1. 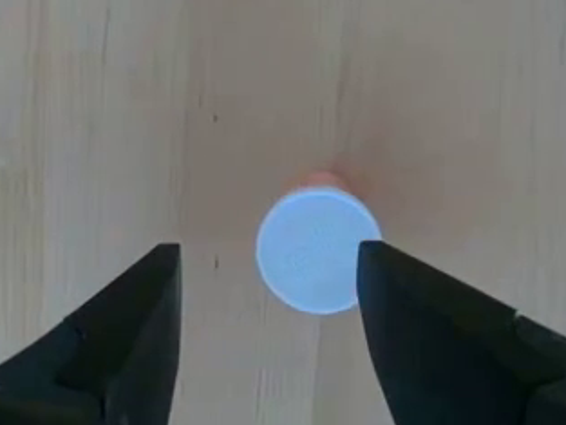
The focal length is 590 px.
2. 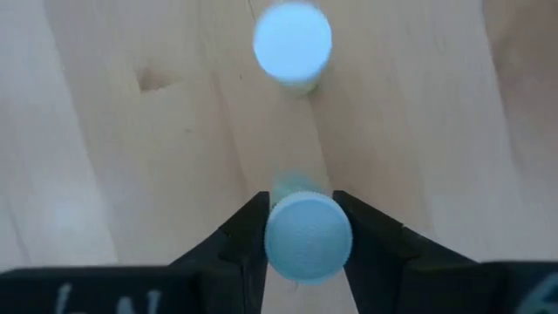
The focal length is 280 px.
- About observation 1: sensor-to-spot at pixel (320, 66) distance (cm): 17.6
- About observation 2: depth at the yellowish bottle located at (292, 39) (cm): 9.2
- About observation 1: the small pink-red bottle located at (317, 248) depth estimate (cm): 12.5
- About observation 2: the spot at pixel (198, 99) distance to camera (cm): 16.3
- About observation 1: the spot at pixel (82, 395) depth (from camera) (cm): 5.4
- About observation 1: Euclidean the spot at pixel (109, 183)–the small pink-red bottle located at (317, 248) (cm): 9.1
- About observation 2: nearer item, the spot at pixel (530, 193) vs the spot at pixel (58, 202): spot at pixel (530, 193)
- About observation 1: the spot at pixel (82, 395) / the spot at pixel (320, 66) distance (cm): 14.0
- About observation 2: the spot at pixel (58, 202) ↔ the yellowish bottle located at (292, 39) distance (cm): 18.8
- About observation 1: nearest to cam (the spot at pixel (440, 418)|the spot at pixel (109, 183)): spot at pixel (440, 418)
